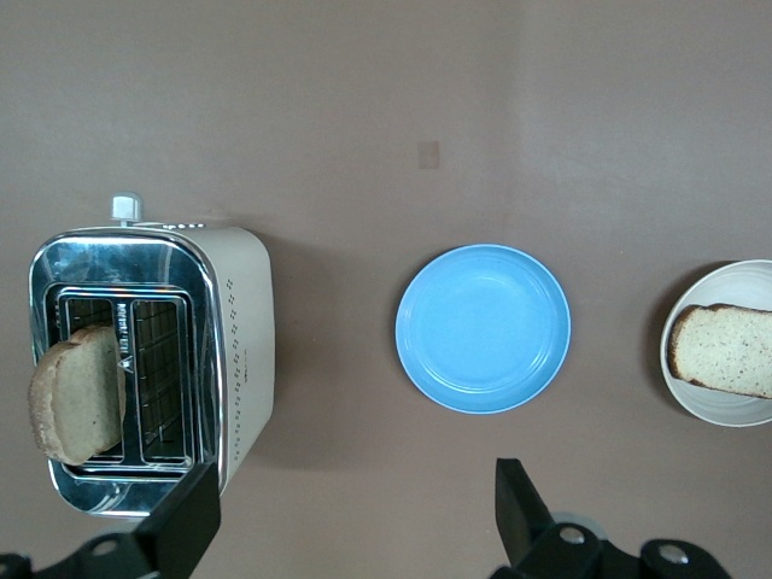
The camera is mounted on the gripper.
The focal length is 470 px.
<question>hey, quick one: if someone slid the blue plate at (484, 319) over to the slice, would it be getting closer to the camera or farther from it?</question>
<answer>closer</answer>
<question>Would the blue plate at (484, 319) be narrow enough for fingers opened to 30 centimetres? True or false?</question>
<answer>true</answer>
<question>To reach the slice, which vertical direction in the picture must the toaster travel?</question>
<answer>down</answer>
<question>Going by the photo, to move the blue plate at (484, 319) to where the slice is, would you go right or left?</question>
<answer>left</answer>
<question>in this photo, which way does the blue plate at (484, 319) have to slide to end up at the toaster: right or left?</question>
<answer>left</answer>
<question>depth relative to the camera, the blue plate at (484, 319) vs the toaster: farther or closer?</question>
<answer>farther</answer>
